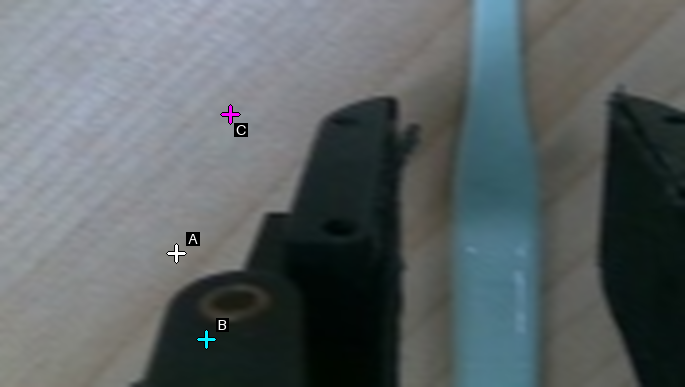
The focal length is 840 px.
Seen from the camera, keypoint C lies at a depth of 12.6 centimeters.
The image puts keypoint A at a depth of 13.3 centimeters.
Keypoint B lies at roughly 6.9 centimeters from the camera.
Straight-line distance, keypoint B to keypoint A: 6.6 centimeters.
